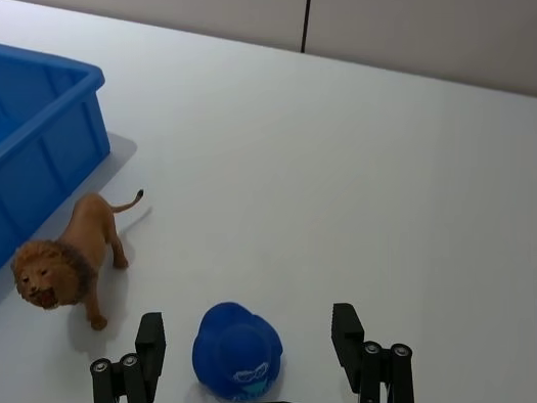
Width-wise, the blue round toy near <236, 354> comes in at 1.8 in.
